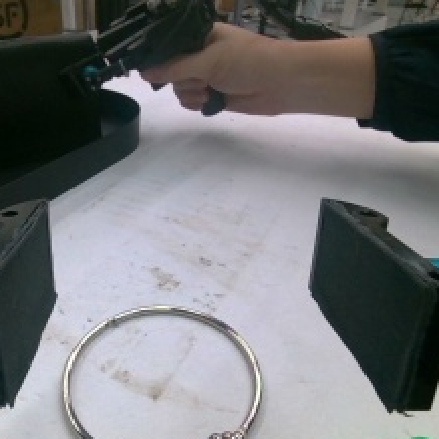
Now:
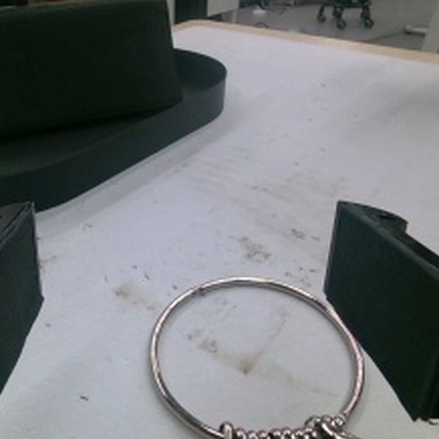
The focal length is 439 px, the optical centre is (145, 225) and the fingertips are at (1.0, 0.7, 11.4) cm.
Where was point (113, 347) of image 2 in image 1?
[27, 385]
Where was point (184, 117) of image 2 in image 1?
[101, 152]
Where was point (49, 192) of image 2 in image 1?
out of view
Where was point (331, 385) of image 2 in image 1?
[233, 402]
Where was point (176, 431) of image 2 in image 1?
out of view
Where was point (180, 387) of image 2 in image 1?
[92, 419]
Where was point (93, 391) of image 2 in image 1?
[6, 432]
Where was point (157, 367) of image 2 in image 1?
[69, 401]
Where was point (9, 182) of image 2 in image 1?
out of view
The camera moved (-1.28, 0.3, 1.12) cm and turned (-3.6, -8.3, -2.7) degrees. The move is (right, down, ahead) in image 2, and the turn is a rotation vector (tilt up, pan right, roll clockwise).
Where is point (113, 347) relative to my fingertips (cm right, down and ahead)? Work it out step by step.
Same point in image 1: (27, 385)
Lens distortion: small
Corrected for the turn = (27, 385) rotated by (3.6, 8.3, 2.7) degrees = (88, 346)
Disparity in x = 88 - 113 = -25 px
Pixels from centre = 88 - 145 = -57 px
Depth = (focal length * move right - pixels from centre * move ahead) / disparity = (439 * (-1.28) - (-57) * 1.12) / (-25) = (-561.92 - (-63.84)) / (-25) = -498.08 / (-25) = 19.9 cm
Right of the camera = (x - centre x) * depth / focal length = (113 - 145) * 19.9 / 439 = -1.5 cm
Down from the camera = (y - centre y) * depth / focal length = (347 - 225) * 19.9 / 439 = 5.5 cm
Offset = (right, down, depth) - fingertips = (-1.5, 5.5, 19.9) - (1.0, 0.7, 11.4) = (-2.5, 4.8, 8.5) cm
If I closed now, would that point be between the fingertips? no
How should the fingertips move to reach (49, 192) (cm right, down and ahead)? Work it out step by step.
Same point in image 1: out of view, so can't triangulate
Depth ≈ 27.2 cm
Right of the camera = (x - centre x) * depth / focal length = (49 - 145) * 27.2 / 439 = -5.9 cm
Down from the camera = (y - centre y) * depth / focal length = (192 - 225) * 27.2 / 439 = -2.0 cm
Offset = (right, down, depth) - fingertips = (-5.9, -2.0, 27.2) - (1.0, 0.7, 11.4) = (-6.9, -2.7, 15.8) cm
If I closed now, would that point be between the fingertips? no
